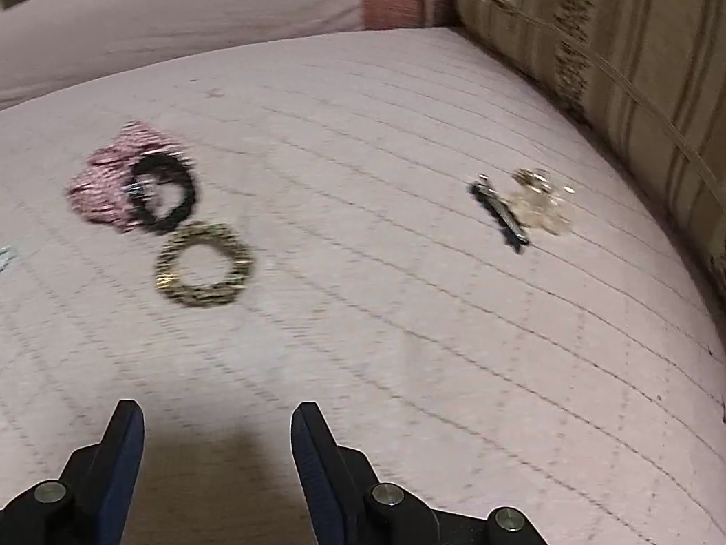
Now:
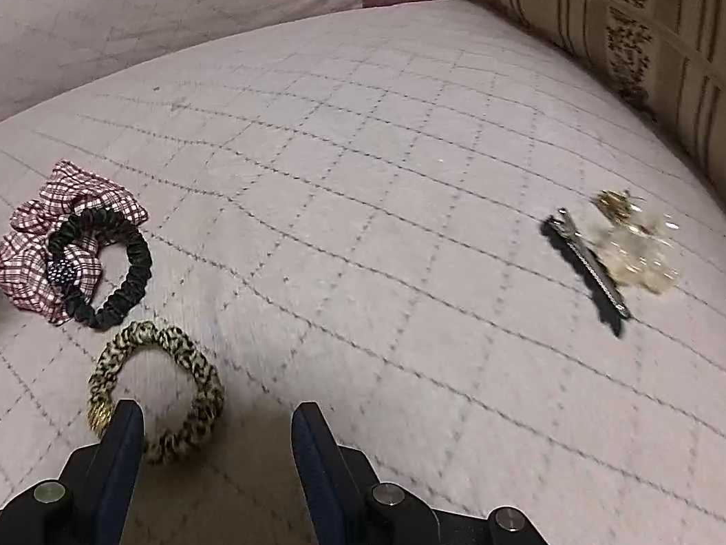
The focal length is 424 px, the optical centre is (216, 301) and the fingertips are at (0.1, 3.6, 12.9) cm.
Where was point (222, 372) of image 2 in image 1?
[251, 250]
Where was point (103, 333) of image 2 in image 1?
[164, 234]
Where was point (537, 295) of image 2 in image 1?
[461, 225]
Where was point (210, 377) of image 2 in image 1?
[244, 250]
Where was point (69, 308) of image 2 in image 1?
[138, 217]
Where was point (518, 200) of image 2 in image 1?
[456, 172]
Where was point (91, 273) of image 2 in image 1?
[156, 195]
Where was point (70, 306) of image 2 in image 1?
[139, 216]
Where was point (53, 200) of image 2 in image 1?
[126, 145]
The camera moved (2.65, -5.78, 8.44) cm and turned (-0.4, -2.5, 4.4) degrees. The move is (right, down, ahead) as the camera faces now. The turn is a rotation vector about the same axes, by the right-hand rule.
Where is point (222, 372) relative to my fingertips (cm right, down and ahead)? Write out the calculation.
Match in image 1: (251, 250)
Lens distortion: small
Corrected for the turn = (251, 250) rotated by (0.4, 2.5, -4.4) degrees = (266, 244)
Disparity in y = 244 - 372 = -128 px
Pixels from centre = 244 - 301 = -57 px
Depth = (focal length × move down - pixels from centre × move ahead) / disparity = (424 × (-5.78) - (-57) × 8.44) / (-128) = (-2450.72 - (-481.08)) / (-128) = -1969.64 / (-128) = 15.4 cm
Right of the camera = (x - centre x) × depth / focal length = (222 - 216) × 15.4 / 424 = 0.2 cm
Down from the camera = (y - centre y) × depth / focal length = (372 - 301) × 15.4 / 424 = 2.6 cm
From the fingertips = (right, down, depth) - fingertips = (0.2, 2.6, 15.4) - (0.1, 3.6, 12.9) = (0.1, -1.0, 2.5) cm
Between the fingers? no
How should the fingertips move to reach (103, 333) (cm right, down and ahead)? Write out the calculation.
Match in image 1: (164, 234)
Lens distortion: small
Corrected for the turn = (164, 234) rotated by (0.4, 2.5, -4.4) degrees = (178, 235)
Disparity in y = 235 - 333 = -98 px
Pixels from centre = 235 - 301 = -66 px
Depth = (focal length × move down - pixels from centre × move ahead) / disparity = (424 × (-5.78) - (-66) × 8.44) / (-98) = (-2450.72 - (-557.04)) / (-98) = -1893.68 / (-98) = 19.3 cm
Right of the camera ≈ -5.3 cm
Down from the camera ≈ 1.5 cm
From the fingertips = (right, down, depth) - fingertips = (-5.3, 1.5, 19.3) - (0.1, 3.6, 12.9) = (-5.4, -2.1, 6.4) cm
Between the fingers? no
